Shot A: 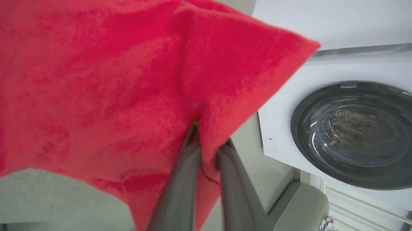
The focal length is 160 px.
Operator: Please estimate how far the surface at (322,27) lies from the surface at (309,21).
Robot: The actual distance between the surface at (322,27) and the surface at (309,21) is close to 5.1 centimeters.
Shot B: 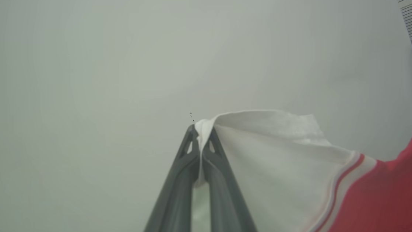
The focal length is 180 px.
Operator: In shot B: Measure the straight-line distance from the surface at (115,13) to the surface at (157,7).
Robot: Measured point to point, the surface at (115,13) and the surface at (157,7) are 10.6 centimeters apart.
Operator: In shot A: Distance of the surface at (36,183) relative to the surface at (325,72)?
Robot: The distance separating the surface at (325,72) and the surface at (36,183) is roughly 76.7 centimeters.
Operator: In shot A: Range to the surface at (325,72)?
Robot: The camera's distance to the surface at (325,72) comes out to 56.9 centimeters.
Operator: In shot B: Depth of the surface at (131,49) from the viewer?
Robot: The camera depth at the surface at (131,49) is 45.3 centimeters.
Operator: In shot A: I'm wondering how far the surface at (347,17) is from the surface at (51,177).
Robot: As the crow flies, the surface at (51,177) to the surface at (347,17) is 79.7 centimeters.
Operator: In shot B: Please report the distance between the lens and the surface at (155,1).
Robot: From the look of it, the surface at (155,1) is 45.5 centimeters from the camera.
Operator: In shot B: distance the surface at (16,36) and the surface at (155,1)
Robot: Going straight from the surface at (16,36) to the surface at (155,1) covers 35.7 centimeters.
